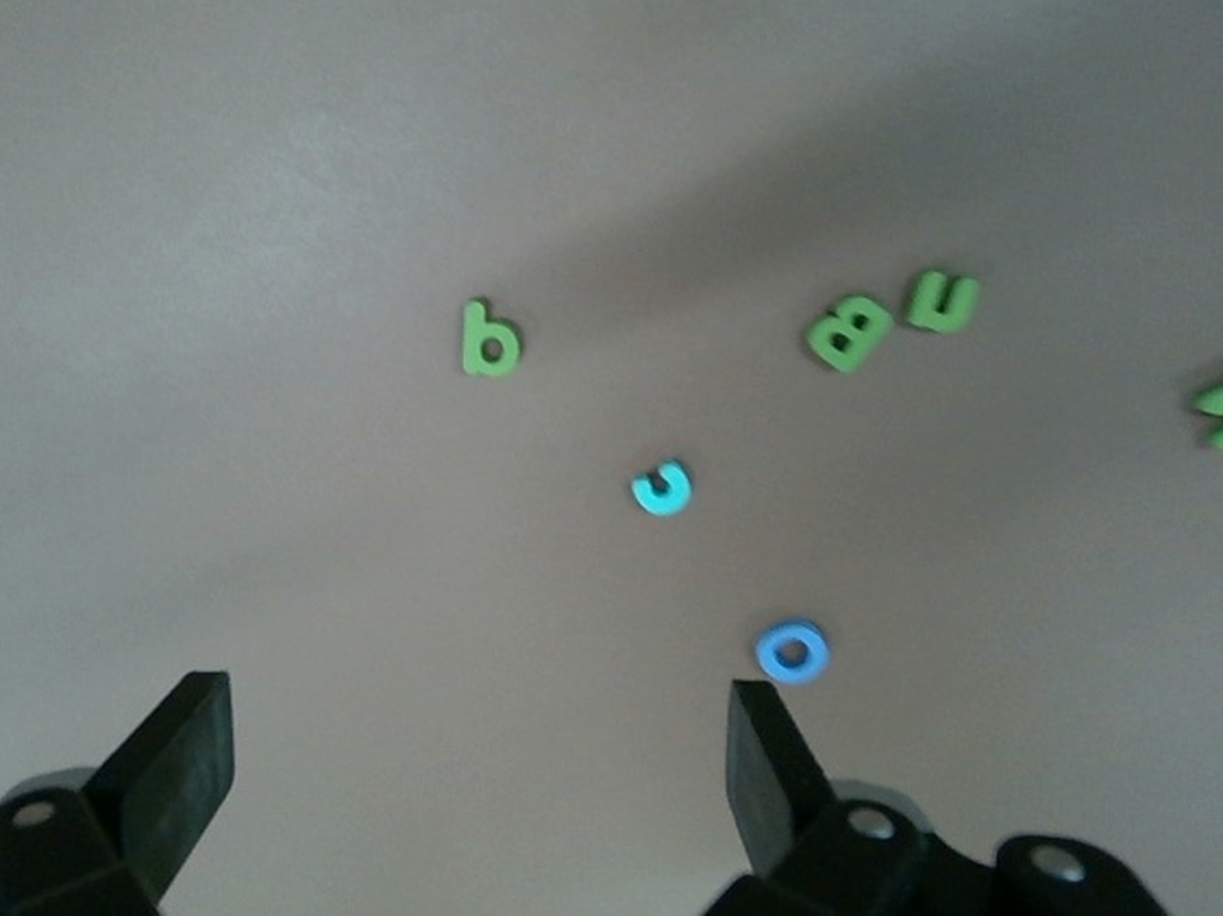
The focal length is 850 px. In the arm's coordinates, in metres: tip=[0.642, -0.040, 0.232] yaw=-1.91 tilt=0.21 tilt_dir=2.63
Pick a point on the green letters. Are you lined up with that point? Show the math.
Green letters: at (490, 340)
Spot straight below the gripper: (528, 389)
Error right in the image ~ -0.016 m
Error up in the image ~ 0.024 m
Image right, in the arm's axes = (cos(yaw), sin(yaw)) = (cos(-1.91), sin(-1.91)) = (-0.333, -0.943)
Image up, in the arm's axes = (-sin(yaw), cos(yaw)) = (0.943, -0.333)
Move = error right * image right + error up * image up = -0.016 * (-0.333, -0.943) + 0.024 * (0.943, -0.333) = (0.028, 0.007) m
Target = tip + move = (0.642, -0.040) + (0.028, 0.007) = (0.670, -0.033) m
Distance to move = sqrt(0.028**2 + 0.007**2) = 0.029 m
Lined up (within 0.02 m)? 0.029 >= 0.02, so no
